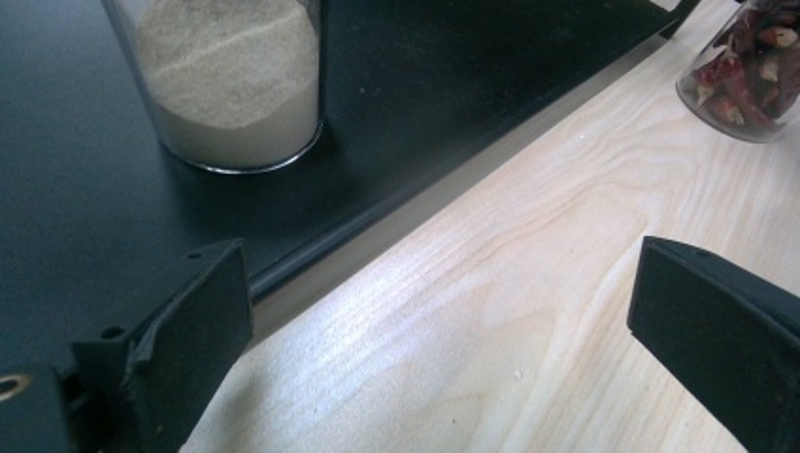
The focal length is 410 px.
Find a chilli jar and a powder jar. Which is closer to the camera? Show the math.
Chilli jar: at (746, 65), depth: about 21.7 cm
Powder jar: at (231, 80), depth: about 11.2 cm
Compare the depths: 11.2 < 21.7
Closer to the camera: powder jar
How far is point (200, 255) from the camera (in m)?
0.08
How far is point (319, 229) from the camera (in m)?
0.13
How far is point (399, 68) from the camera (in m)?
0.19
